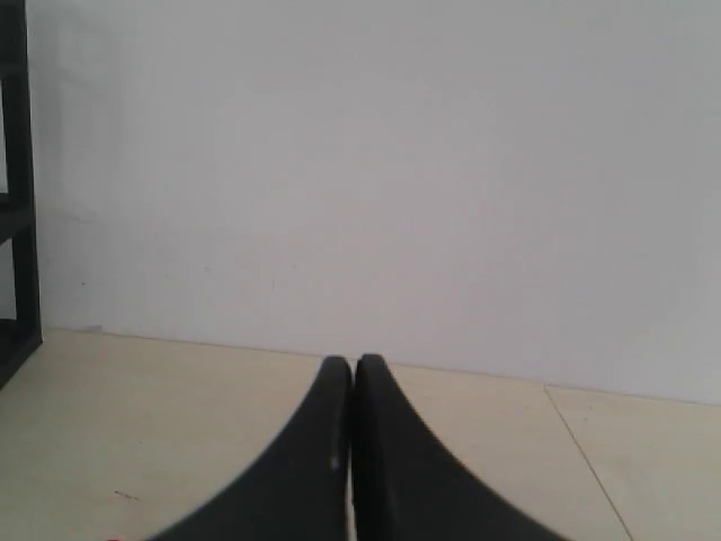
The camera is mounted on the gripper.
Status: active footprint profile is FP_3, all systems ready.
(1) From the viewpoint of this shot, is the spot at 170,409 under 9.5 inches away? (yes/no)
Solution: No.
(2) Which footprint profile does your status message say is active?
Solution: FP_3
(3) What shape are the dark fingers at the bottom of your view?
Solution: They are tapered, narrowing towards their tips.
(4) What distance is the spot at 455,58 from the camera at? Roughly is fine.
Solution: Approximately 22 inches.
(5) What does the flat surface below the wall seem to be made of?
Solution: It seems to be made of light-coloured wood.
(6) If I'm looking through this camera, how far away is the rack post at 17,182? Roughly is fine.
Solution: Approximately 22 inches.
(7) Which one is more distant from the lens: the spot at 50,461 or the spot at 564,159?
Solution: The spot at 564,159.
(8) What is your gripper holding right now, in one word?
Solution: Nothing
